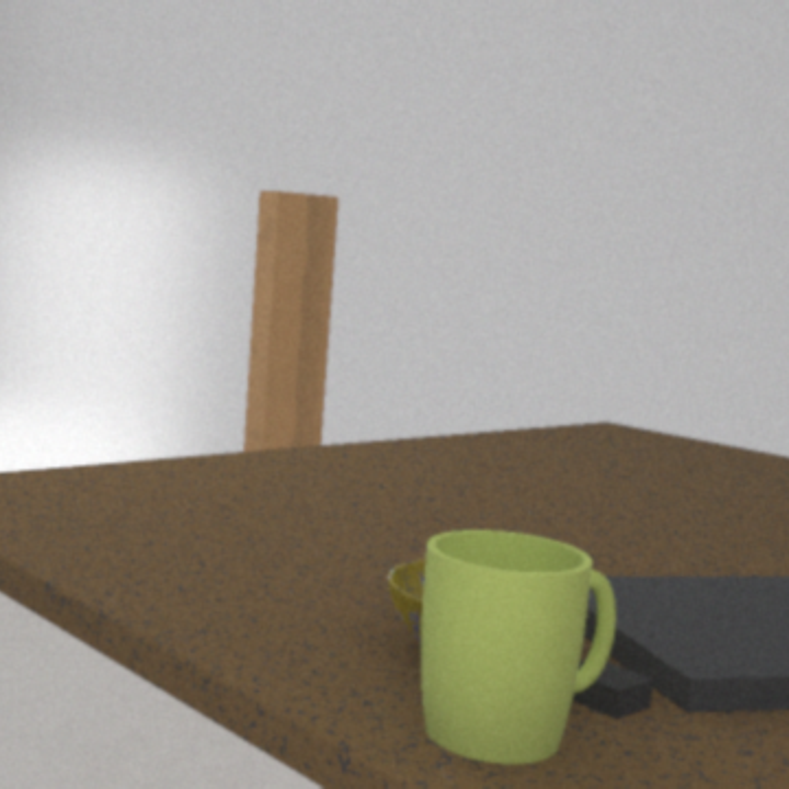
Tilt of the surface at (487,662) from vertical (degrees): 3 deg
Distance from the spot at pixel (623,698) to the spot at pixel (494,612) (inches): 5.5 inches
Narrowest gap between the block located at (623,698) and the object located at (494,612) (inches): 0.8 inches
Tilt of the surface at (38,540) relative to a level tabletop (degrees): 0 deg
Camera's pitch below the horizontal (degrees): 7 deg
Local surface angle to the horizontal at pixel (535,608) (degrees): 89 deg
